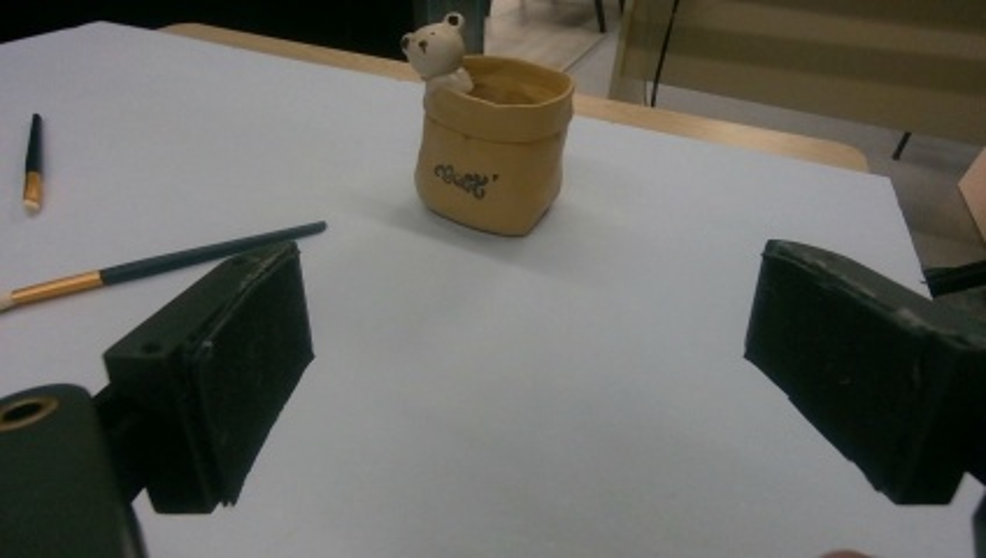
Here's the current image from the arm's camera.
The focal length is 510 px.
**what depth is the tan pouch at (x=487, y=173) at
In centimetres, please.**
26.0 cm

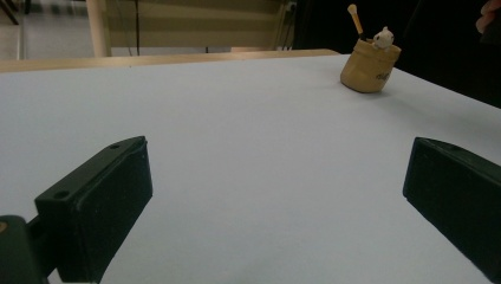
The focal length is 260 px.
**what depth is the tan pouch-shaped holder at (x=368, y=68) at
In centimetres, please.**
42.0 cm

